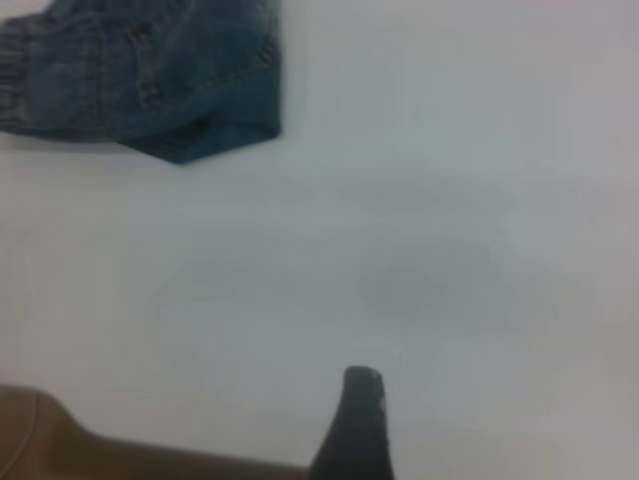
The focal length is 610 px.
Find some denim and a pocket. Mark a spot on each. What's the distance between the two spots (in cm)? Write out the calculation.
Denim: at (170, 79), depth ~ 51.9 cm
Pocket: at (196, 45), depth ~ 53.2 cm
Offset across the image ~ 3.8 cm
Depth offset = 53.2 - 51.9 = 1.3 cm
Total distance = sqrt(offset across the image**2 + depth offset**2) = sqrt(3.8**2 + 1.3**2) = 4.0 cm
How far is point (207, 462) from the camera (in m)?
0.422
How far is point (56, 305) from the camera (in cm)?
48.8
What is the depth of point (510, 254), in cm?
47.3
